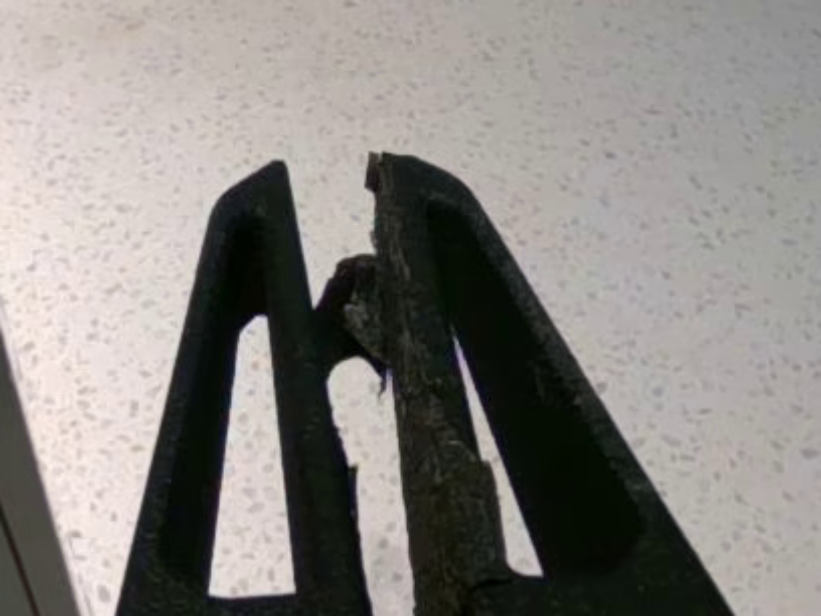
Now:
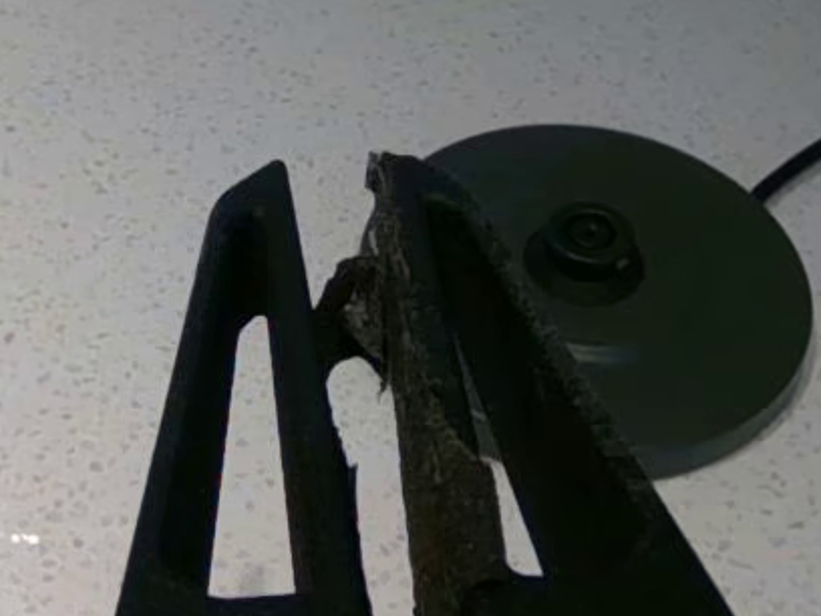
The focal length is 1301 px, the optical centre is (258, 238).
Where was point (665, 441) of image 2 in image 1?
out of view
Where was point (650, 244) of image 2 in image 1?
out of view
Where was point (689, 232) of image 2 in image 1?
out of view
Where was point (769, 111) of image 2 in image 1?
out of view
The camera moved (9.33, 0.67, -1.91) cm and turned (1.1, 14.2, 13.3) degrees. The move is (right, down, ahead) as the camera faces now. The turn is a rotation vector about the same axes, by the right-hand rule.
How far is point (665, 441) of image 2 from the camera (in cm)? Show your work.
Same point in image 1: out of view, so can't triangulate
Depth: about 36.8 cm
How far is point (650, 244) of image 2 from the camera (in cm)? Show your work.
Same point in image 1: out of view, so can't triangulate
Depth: about 41.4 cm
